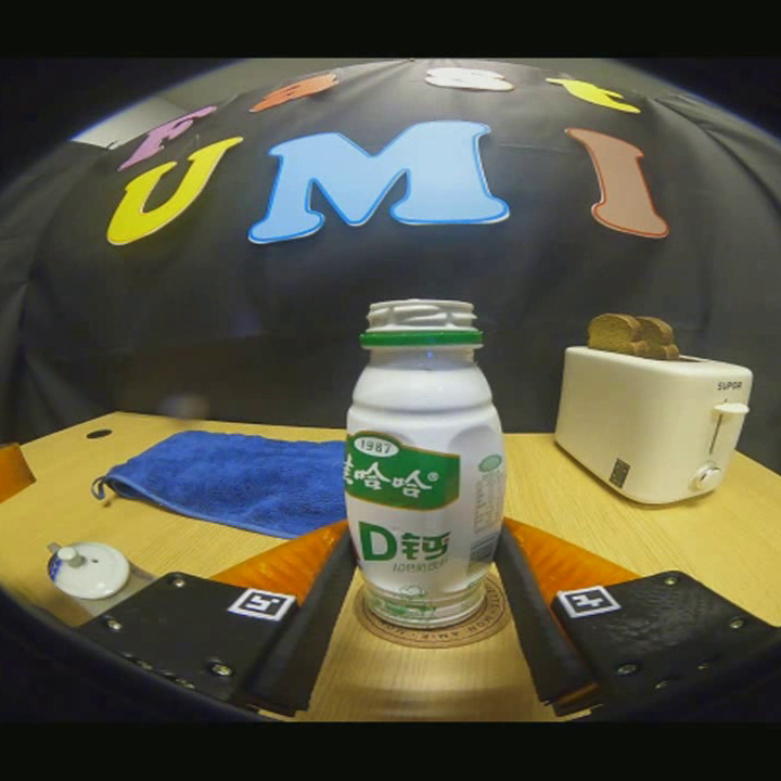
As for the blue towel @ [258, 484] and the round brown coaster @ [485, 622], the farther away is the blue towel.
Lengthwise, the green label @ [398, 475] comes in at around 3.9 centimetres.
The camera is separated from the green label @ [398, 475] by 9.9 centimetres.
